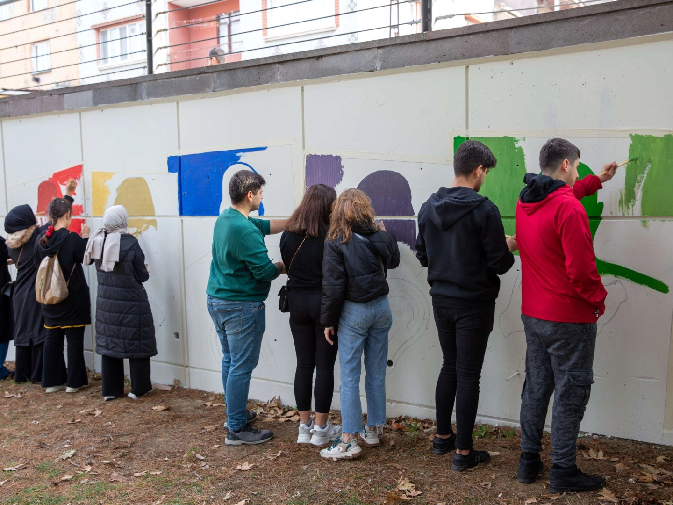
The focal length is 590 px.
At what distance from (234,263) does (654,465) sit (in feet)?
10.1

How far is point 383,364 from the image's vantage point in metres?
4.24

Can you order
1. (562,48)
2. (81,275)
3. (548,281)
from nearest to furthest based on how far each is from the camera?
(548,281) < (562,48) < (81,275)

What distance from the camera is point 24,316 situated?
20.8ft

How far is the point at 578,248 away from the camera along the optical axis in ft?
10.4

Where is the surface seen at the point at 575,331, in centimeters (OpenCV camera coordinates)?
(131, 43, 328)

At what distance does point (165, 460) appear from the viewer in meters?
4.34

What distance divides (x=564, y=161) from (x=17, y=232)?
5576 millimetres

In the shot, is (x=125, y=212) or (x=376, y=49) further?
(x=125, y=212)

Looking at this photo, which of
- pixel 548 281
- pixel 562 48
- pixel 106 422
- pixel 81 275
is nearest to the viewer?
pixel 548 281

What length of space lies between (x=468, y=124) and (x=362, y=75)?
1000mm

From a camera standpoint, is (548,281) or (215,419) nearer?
(548,281)

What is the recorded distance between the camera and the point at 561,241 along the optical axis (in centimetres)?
326

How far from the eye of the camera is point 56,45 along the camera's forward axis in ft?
81.0

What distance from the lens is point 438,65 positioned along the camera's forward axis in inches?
177

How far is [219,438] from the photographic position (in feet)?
15.5

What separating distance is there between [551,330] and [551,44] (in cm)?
202

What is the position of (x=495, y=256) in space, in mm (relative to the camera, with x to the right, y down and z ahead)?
(947, 27, 3568)

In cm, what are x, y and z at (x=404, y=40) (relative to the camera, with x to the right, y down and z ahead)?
(52, -163, 459)

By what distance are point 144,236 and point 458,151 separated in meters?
3.80

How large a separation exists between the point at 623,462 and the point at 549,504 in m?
0.81

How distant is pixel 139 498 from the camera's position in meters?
3.75

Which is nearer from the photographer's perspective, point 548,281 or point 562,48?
point 548,281
